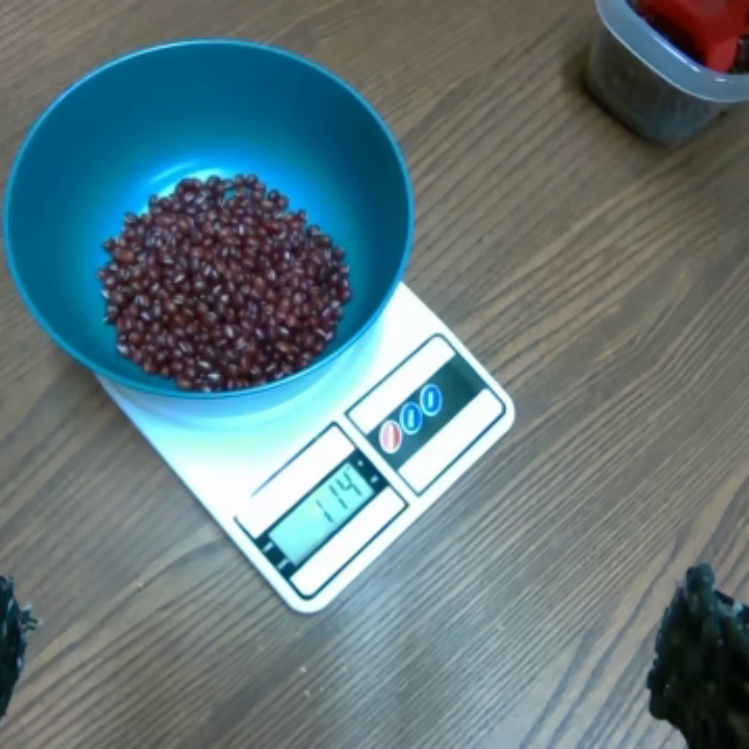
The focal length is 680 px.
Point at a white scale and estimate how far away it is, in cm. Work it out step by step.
Pixel: (315, 460)
Edges: (203, 501), (425, 306)
Size in the image = sqrt((425 - 203)^2 + (501 - 306)^2) = 295 px
True size ≈ 15.0 cm
Distance from the camera = focal length * true size / size in the image = 680 * 15.0 / 295 = 34.6 cm
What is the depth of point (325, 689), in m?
0.317
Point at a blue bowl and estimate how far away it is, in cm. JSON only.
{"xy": [204, 107], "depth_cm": 32.7}
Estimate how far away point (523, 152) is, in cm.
42.2
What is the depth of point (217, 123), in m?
0.335
